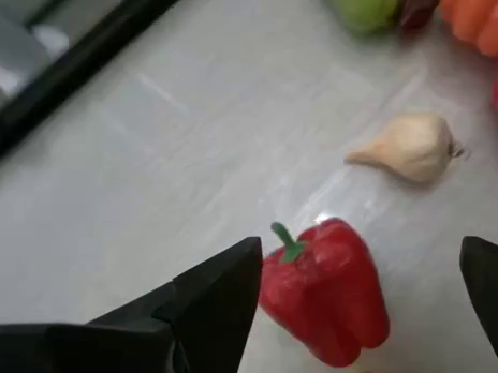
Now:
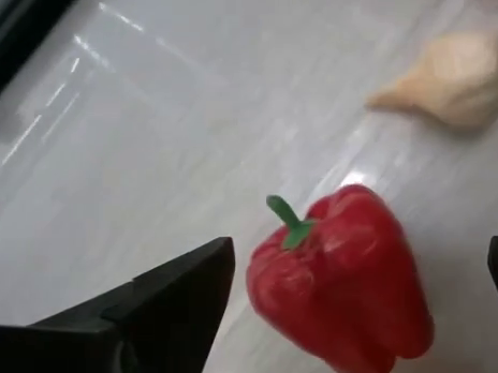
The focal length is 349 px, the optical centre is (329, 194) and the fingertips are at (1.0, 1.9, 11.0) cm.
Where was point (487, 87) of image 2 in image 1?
[430, 155]
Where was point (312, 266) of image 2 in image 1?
[305, 272]
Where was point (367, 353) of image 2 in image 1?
[340, 341]
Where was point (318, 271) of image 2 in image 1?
[309, 276]
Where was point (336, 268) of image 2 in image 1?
[322, 274]
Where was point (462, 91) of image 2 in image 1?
[413, 156]
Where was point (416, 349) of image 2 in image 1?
[377, 341]
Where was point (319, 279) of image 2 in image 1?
[309, 281]
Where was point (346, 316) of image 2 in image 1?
[328, 306]
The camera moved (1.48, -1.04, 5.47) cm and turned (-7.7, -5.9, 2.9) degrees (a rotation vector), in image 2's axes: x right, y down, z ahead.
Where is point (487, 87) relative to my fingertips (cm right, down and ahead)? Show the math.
Same point in image 1: (430, 155)
Lens distortion: small, but the point shifts too little to triangulate reliably
Depth ~ 15.0 cm
Right of the camera = (x - centre x) * depth / focal length = (487 - 329) * 15.0 / 349 = 6.8 cm
Down from the camera = (y - centre y) * depth / focal length = (87 - 194) * 15.0 / 349 = -4.6 cm
Offset = (right, down, depth) - fingertips = (6.8, -4.6, 15.0) - (1.0, 1.9, 11.0) = (5.8, -6.5, 4.0) cm
Would the fingertips close on that exact spot? no
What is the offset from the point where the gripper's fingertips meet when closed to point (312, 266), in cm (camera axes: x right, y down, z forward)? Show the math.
Same point in image 1: (305, 272)
Lens distortion: small
Without the rotation = (305, 272) rotated by (7.7, 5.9, -2.9) degrees = (344, 224)
Parallax in y = 224 - 266 = -42 px
Pixels from centre = 224 - 194 = 30 px
Depth = (focal length * move down - pixels from centre * move ahead) / parallax = (349 * (-1.04) - 30 * 5.47) / (-42) = (-362.96 - 164.1) / (-42) = -527.06 / (-42) = 12.5 cm
Right of the camera = (x - centre x) * depth / focal length = (312 - 329) * 12.5 / 349 = -0.6 cm
Down from the camera = (y - centre y) * depth / focal length = (266 - 194) * 12.5 / 349 = 2.6 cm
Offset = (right, down, depth) - fingertips = (-0.6, 2.6, 12.5) - (1.0, 1.9, 11.0) = (-1.6, 0.7, 1.5) cm
Would the fingertips close on that exact spot? maybe
